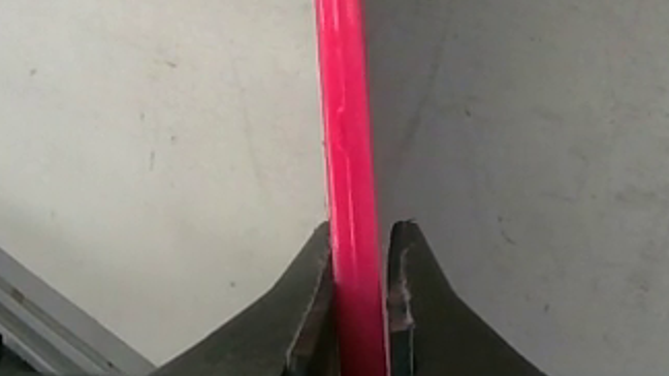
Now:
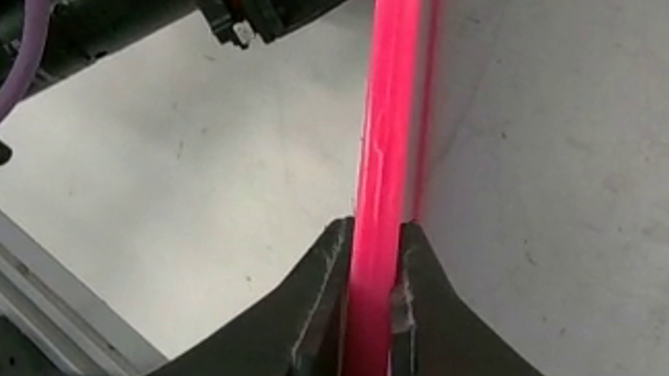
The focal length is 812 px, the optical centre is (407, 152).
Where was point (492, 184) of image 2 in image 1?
[461, 164]
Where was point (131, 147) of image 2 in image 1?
[105, 163]
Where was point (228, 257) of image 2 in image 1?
[210, 264]
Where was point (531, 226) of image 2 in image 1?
[504, 203]
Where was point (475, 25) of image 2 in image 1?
[428, 2]
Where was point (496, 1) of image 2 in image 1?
out of view
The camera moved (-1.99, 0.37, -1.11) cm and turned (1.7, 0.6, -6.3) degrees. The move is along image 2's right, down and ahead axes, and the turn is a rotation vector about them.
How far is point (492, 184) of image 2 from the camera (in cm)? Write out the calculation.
In image 1: (461, 164)
Lens distortion: small
With the camera's turn undone = (461, 164) rotated by (-1.7, -0.6, 6.3) degrees = (450, 193)
Disparity in x = 450 − 492 = -42 px
Pixels from centre = 450 − 407 = 43 px
Depth = (focal length × move right − pixels from centre × move ahead) / disparity = (812 × (-1.99) − 43 × (-1.11)) / (-42) = (-1615.88 − (-47.73)) / (-42) = -1568.15 / (-42) = 37.3 cm
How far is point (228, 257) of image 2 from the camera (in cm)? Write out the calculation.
In image 1: (210, 264)
Lens distortion: small
With the camera's turn undone = (210, 264) rotated by (-1.7, -0.6, 6.3) degrees = (188, 266)
Disparity in x = 188 − 228 = -40 px
Pixels from centre = 188 − 407 = -219 px
Depth = (focal length × move right − pixels from centre × move ahead) / disparity = (812 × (-1.99) − (-219) × (-1.11)) / (-40) = (-1615.88 − 243.09) / (-40) = -1858.97 / (-40) = 46.5 cm
